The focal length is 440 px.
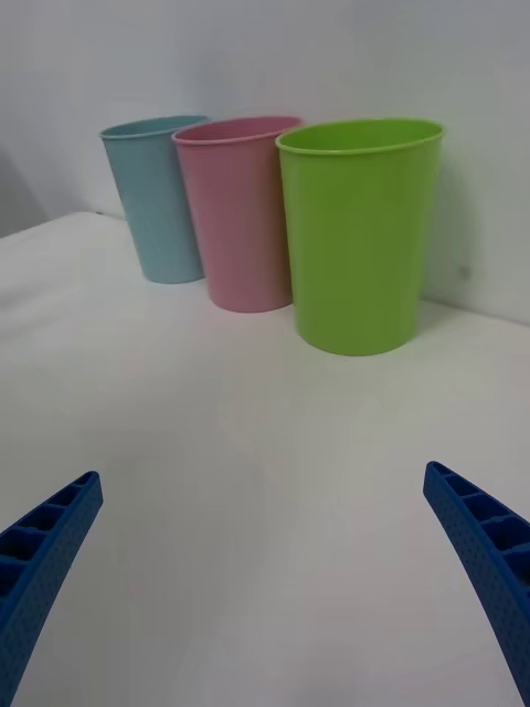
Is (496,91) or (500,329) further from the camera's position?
(500,329)

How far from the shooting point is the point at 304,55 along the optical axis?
52.0cm

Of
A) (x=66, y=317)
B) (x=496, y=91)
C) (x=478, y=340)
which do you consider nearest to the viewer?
(x=496, y=91)

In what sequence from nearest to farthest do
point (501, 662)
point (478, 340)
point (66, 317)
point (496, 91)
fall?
point (501, 662), point (496, 91), point (478, 340), point (66, 317)

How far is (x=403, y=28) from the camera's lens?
1.439 feet

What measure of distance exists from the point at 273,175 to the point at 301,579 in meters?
0.409

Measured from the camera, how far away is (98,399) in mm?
479

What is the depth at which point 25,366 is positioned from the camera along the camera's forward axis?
54.6 centimetres

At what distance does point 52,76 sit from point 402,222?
87.0 cm

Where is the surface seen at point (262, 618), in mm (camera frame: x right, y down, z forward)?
(1, 170, 280)

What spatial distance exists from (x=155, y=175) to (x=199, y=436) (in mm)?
379

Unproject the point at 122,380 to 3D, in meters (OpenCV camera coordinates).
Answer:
(-0.160, 0.027, 0.502)

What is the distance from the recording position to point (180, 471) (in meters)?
0.386

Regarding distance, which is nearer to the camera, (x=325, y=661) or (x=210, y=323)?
(x=325, y=661)

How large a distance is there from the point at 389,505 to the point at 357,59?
0.475 m

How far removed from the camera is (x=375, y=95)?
19.28 inches

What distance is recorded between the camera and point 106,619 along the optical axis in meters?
0.289

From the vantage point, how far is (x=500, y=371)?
449mm

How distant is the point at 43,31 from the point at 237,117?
546 millimetres

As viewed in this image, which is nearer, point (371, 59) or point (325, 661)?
point (325, 661)

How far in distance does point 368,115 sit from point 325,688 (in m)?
0.548

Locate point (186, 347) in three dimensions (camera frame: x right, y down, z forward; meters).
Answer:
(-0.093, -0.012, 0.544)

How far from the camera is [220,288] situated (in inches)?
23.33
